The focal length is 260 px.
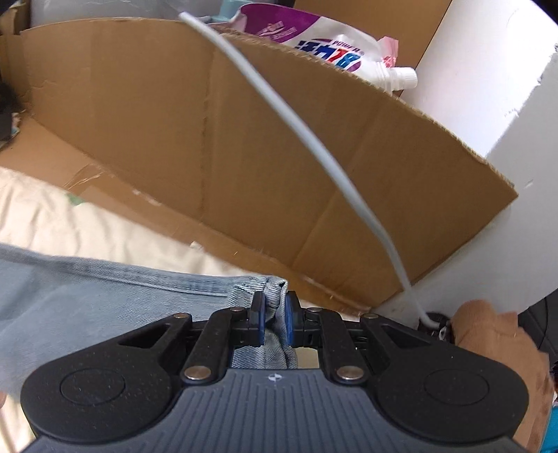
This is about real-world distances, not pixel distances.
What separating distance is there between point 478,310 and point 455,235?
0.061 meters

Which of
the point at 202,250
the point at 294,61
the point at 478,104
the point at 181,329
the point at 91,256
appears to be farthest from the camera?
the point at 202,250

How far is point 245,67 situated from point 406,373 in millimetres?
167

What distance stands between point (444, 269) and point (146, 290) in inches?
10.77

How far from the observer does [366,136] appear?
0.144m

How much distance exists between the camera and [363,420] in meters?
0.042

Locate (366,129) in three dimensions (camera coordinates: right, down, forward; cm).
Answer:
(5.1, -6.6, 14.1)

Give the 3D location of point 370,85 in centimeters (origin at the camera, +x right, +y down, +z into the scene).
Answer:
(5.0, -8.6, 12.2)

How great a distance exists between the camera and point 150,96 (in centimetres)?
19.6

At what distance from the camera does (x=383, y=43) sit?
226 millimetres

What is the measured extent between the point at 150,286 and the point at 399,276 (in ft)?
0.718

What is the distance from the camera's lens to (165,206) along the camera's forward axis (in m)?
0.299

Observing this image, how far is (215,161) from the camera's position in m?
0.220

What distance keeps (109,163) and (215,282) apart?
238 mm

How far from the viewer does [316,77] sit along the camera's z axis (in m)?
0.130

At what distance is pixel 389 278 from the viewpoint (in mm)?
235

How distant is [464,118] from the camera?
0.569 ft

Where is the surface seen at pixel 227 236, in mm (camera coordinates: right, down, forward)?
(-61, -4, 293)

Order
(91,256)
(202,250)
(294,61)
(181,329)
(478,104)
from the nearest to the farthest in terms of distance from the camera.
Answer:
(181,329)
(294,61)
(478,104)
(91,256)
(202,250)

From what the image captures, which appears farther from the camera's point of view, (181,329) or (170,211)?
(170,211)

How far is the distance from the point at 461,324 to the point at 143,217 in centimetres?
34.2

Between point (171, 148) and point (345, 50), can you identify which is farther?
point (171, 148)

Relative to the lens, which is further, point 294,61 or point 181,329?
point 294,61
